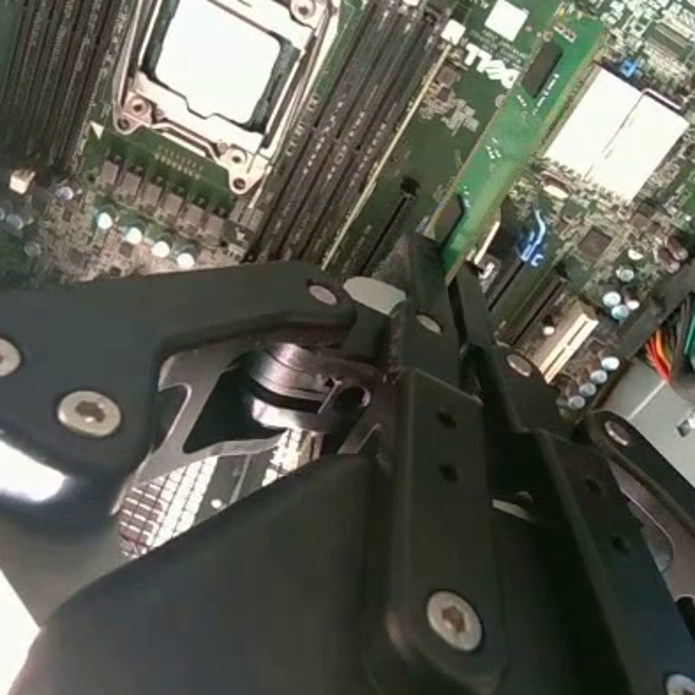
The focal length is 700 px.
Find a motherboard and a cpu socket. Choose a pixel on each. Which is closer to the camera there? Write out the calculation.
Motherboard: at (540, 83), depth ≈ 15.8 cm
Cpu socket: at (231, 39), depth ≈ 27.8 cm
Comparison: 15.8 < 27.8
Closer: motherboard
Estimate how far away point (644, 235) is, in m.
0.32
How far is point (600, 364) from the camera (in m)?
0.34
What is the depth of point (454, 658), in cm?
6.2
